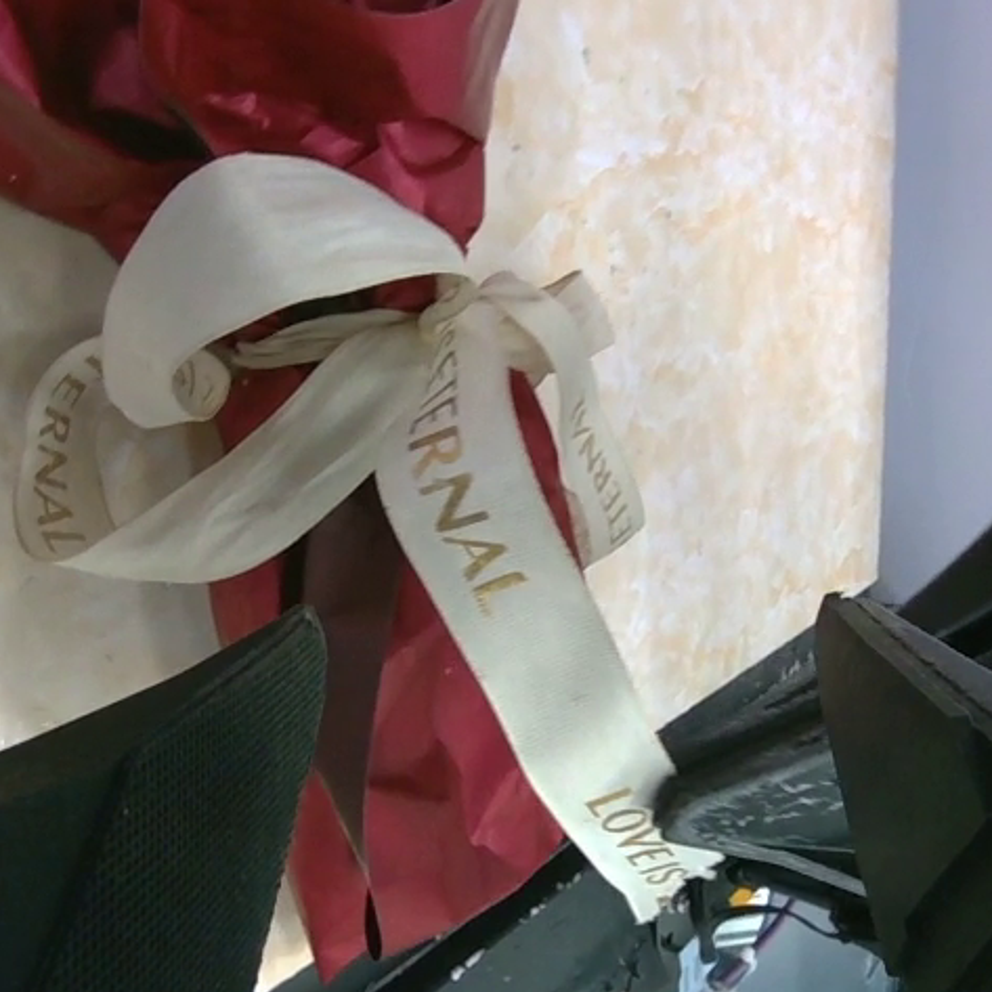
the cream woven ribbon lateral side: left
